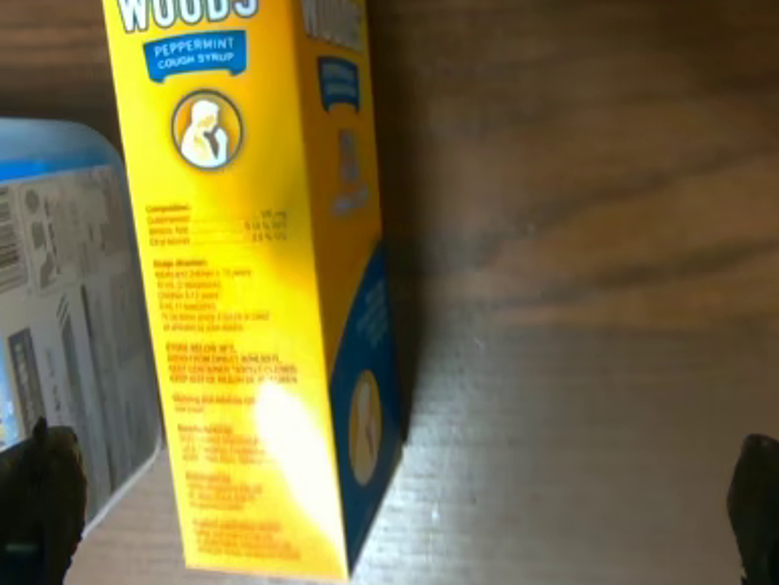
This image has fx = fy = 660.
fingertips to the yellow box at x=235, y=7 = 9cm.
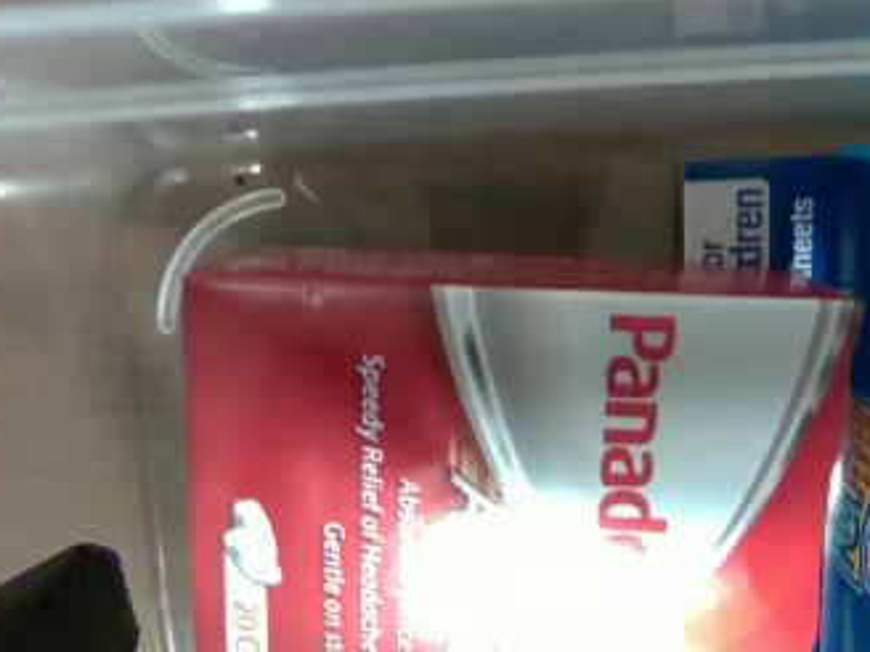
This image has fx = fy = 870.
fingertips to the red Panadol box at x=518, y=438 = 2cm.
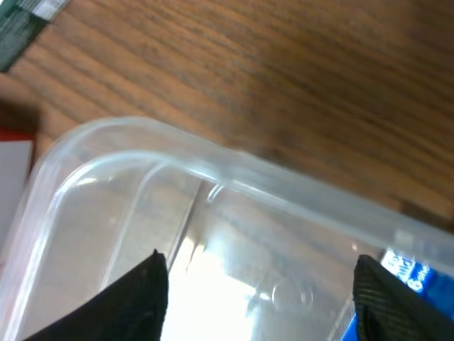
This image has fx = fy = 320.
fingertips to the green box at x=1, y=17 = 15cm.
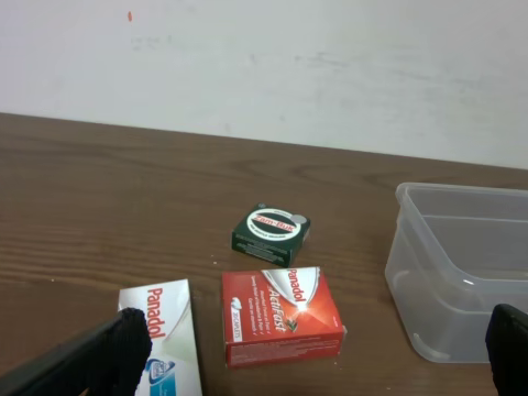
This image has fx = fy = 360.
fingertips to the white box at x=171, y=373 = 17cm.
